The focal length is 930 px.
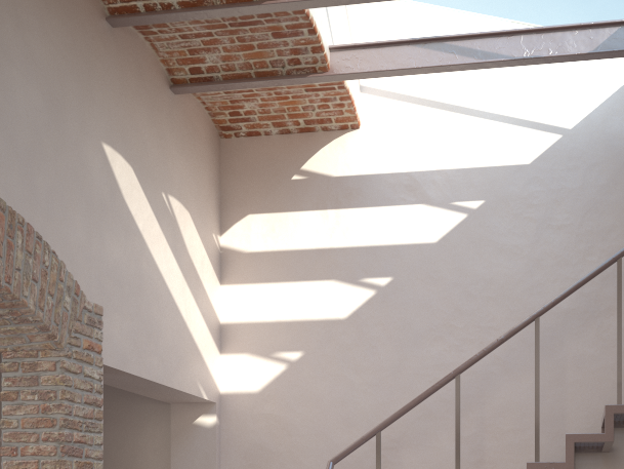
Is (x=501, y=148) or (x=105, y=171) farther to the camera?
(x=501, y=148)

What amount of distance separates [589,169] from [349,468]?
9.47 feet

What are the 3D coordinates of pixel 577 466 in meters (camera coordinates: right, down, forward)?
(1.96, 1.64, 6.63)

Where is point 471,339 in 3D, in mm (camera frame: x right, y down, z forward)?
(1206, 752, 7130)

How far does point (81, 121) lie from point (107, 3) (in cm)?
84

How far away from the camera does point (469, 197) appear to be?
7.46 meters

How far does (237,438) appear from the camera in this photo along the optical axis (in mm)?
7414

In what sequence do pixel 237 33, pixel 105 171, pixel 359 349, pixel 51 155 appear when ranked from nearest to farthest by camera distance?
pixel 51 155, pixel 105 171, pixel 237 33, pixel 359 349

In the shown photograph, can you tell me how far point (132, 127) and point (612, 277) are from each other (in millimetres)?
3498

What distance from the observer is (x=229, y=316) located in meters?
7.73

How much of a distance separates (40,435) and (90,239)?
122 centimetres

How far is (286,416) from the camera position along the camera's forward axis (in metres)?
7.36

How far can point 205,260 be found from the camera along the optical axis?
7.57m

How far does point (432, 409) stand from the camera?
7054mm

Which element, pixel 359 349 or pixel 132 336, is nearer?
pixel 132 336

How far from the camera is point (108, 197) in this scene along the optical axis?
6.17 metres

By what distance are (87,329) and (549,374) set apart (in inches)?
131

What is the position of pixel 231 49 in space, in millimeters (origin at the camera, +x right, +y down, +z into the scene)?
(-517, -1164, 6990)

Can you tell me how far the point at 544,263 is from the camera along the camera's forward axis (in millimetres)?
7150

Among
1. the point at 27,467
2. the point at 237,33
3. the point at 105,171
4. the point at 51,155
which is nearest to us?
the point at 27,467

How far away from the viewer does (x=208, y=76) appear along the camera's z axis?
722 cm

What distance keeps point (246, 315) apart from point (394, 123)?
6.18ft
